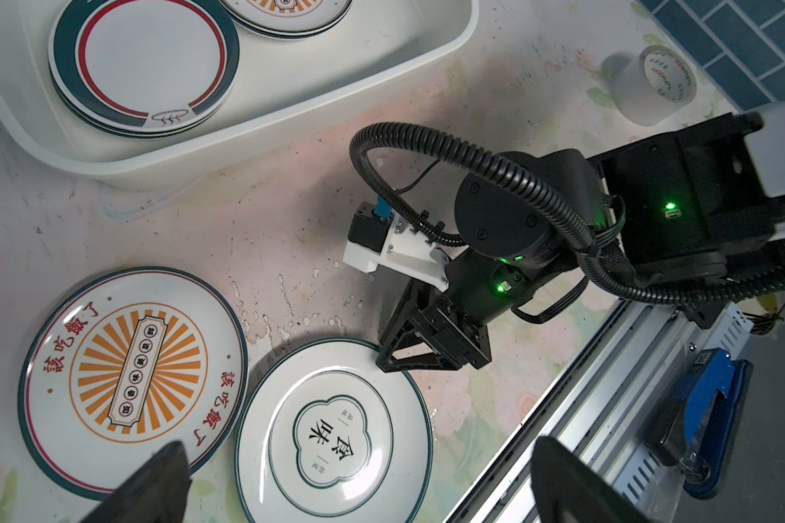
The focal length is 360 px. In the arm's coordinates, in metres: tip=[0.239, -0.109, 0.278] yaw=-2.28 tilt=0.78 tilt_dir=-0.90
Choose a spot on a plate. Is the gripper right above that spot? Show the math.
Plate: at (135, 367)
Where the gripper would land: (303, 390)
Error right in the picture ≈ -0.150 m
Error up in the picture ≈ 0.021 m
Picture right, in the arm's axes = (cos(yaw), sin(yaw)) = (cos(-2.28), sin(-2.28)) = (-0.651, -0.759)
Picture up, in the arm's axes = (-sin(yaw), cos(yaw)) = (0.759, -0.651)
Move = error right * picture right + error up * picture up = -0.150 * (-0.651, -0.759) + 0.021 * (0.759, -0.651) = (0.114, 0.100) m
Target = tip + move = (0.239, -0.109) + (0.114, 0.100) = (0.353, -0.009) m
Length of the move = sqrt(0.114^2 + 0.100^2) = 0.152 m
Lined up (within 0.02 m)? 0.152 >= 0.02, so no
